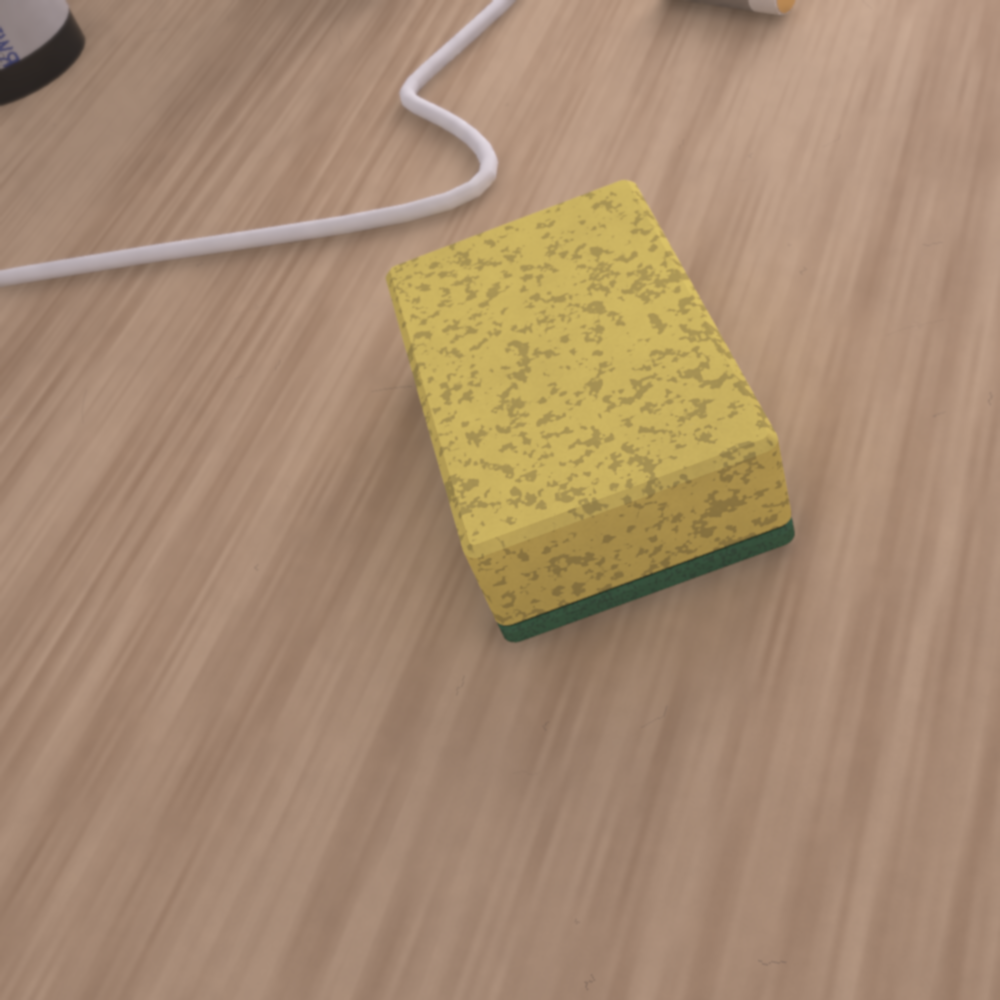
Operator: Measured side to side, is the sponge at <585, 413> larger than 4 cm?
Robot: Yep.
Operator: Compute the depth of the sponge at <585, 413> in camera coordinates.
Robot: 30 cm.
